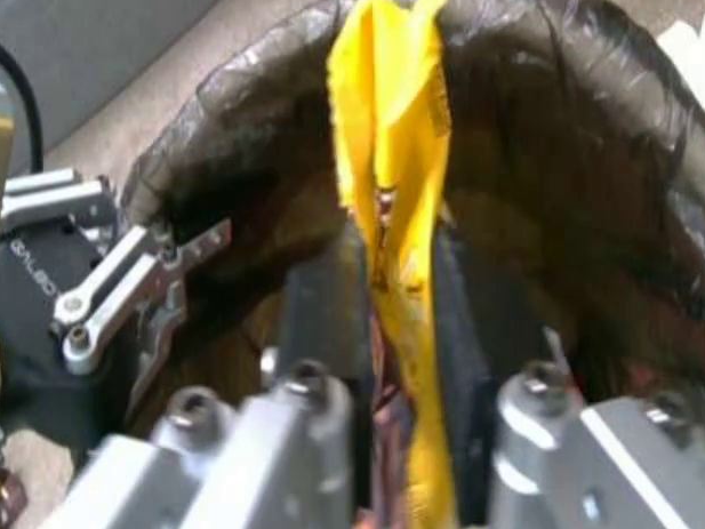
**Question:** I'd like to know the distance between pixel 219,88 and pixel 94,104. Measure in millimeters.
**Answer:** That's roughly 765 millimeters.

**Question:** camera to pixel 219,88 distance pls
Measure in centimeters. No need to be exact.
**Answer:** The depth is 21 centimeters.

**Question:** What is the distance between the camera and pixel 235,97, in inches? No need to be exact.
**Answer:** Roughly 8 inches.

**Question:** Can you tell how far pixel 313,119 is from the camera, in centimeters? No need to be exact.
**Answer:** 23 centimeters.

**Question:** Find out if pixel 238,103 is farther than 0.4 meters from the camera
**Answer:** No

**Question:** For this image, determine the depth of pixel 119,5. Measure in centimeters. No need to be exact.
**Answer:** Roughly 81 centimeters.

